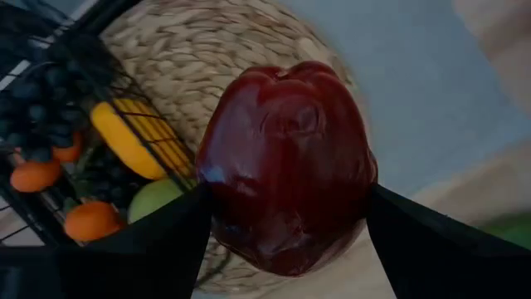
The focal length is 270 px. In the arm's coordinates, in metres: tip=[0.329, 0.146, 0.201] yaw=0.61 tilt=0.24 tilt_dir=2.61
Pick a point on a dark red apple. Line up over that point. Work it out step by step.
Dark red apple: pixel (286, 167)
Where the gripper would land: (292, 198)
Error right in the picture ≈ -0.002 m
Error up in the picture ≈ 0.017 m
Picture right, in the arm's axes = (cos(yaw), sin(yaw)) = (cos(0.61), sin(0.61)) = (0.820, 0.573)
Picture up, in the arm's axes = (-sin(yaw), cos(yaw)) = (-0.573, 0.820)
Move = error right × picture right + error up × picture up = -0.002 × (0.820, 0.573) + 0.017 × (-0.573, 0.820) = (-0.011, 0.013) m
New position = tip + move = (0.329, 0.146) + (-0.011, 0.013) = (0.318, 0.159) m
Distance to move = √((-0.011)² + 0.013²) = 0.017 m
Lined up already (within 0.02 m)? 0.017 < 0.02, so yes
